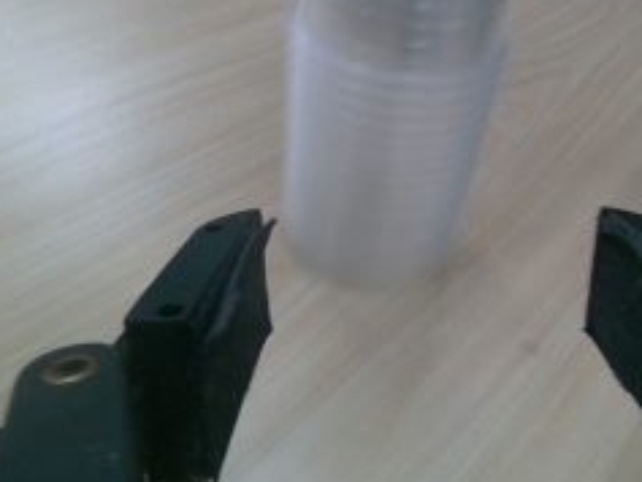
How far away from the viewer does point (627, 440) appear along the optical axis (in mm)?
190

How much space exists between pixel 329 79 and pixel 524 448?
0.429 ft

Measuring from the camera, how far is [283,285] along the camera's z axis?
0.739ft

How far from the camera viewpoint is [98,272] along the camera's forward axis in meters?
0.22

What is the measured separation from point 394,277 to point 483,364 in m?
0.04

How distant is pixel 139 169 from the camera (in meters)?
0.26

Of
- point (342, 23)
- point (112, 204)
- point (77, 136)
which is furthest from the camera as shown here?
point (77, 136)

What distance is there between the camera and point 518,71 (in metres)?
0.35

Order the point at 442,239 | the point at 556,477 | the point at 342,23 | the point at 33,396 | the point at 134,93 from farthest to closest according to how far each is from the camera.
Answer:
the point at 134,93 → the point at 442,239 → the point at 556,477 → the point at 342,23 → the point at 33,396

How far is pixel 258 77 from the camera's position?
323 mm

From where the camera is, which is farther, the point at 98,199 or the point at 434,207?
the point at 98,199

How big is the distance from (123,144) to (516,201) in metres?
0.18

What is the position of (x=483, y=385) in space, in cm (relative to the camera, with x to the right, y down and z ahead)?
(5.6, 5.0, 20.1)

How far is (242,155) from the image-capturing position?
0.28 meters

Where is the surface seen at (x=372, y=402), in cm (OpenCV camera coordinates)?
(1.7, 5.3, 19.4)

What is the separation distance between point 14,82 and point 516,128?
0.26 meters

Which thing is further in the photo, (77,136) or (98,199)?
(77,136)

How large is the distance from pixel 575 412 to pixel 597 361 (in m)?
0.03

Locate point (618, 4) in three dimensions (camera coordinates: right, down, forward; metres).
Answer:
(0.237, -0.188, 0.439)

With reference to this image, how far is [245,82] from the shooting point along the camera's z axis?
31.9 cm

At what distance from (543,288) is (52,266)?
188mm

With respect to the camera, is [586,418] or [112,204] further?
[112,204]

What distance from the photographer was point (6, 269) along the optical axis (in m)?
0.22
